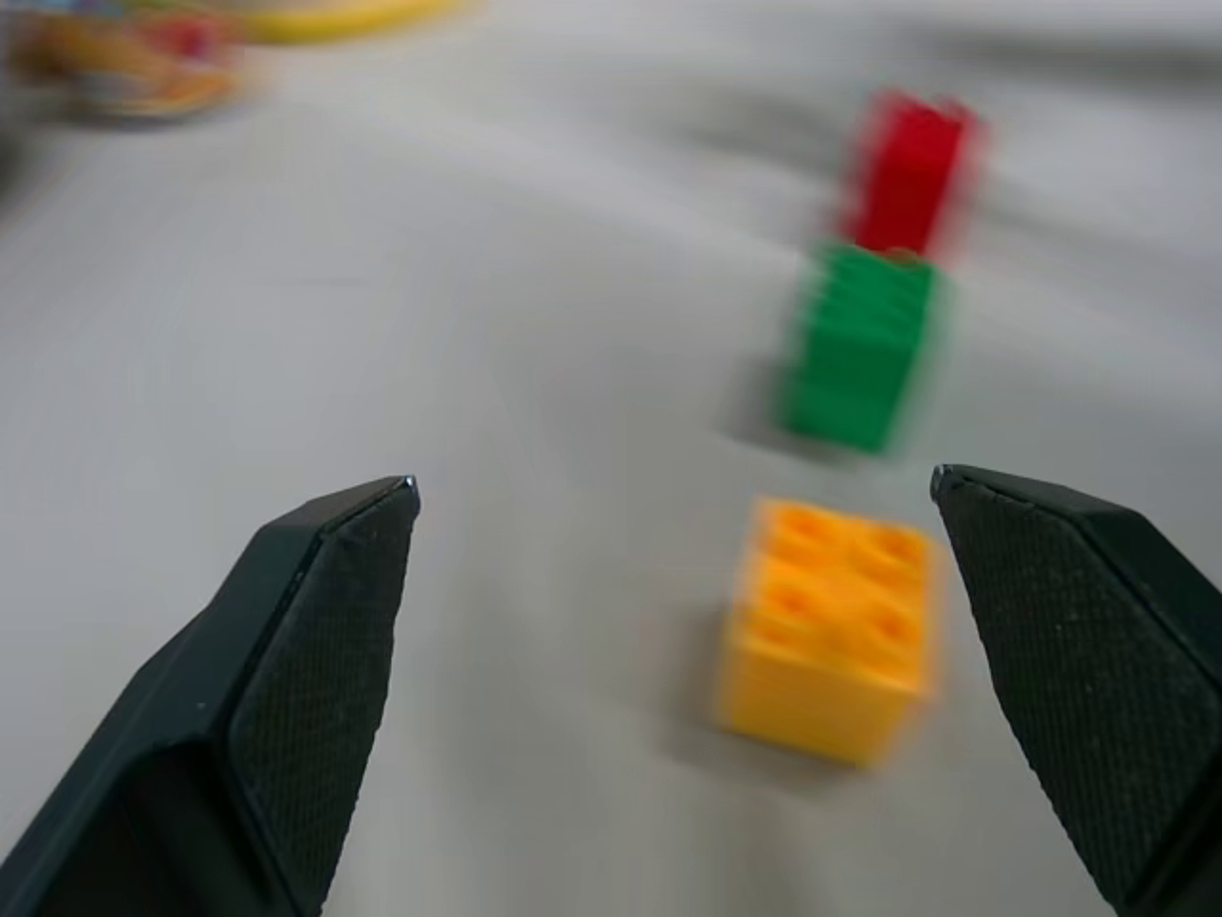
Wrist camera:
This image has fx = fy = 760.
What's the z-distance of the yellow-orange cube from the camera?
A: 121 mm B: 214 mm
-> A
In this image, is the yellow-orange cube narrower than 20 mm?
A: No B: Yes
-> A
